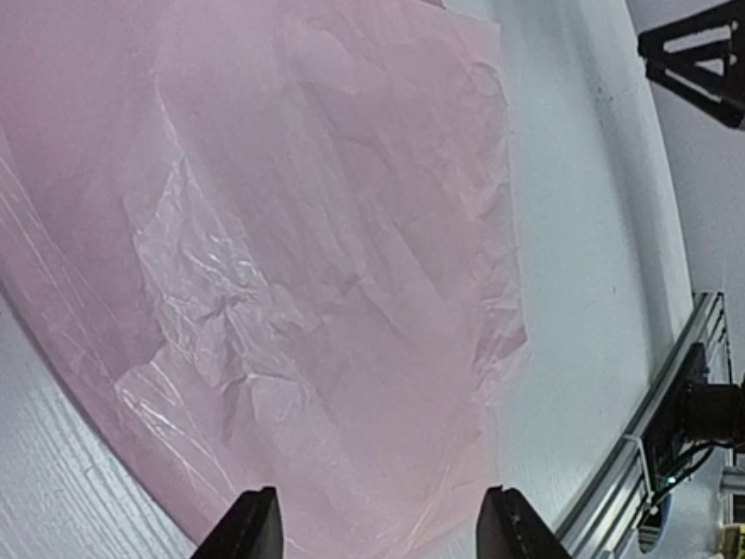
Relative to the gripper, the gathered pink paper located at (211, 119) is on the left.
In image space, the end effector points at the gathered pink paper located at (211, 119) after moving up.
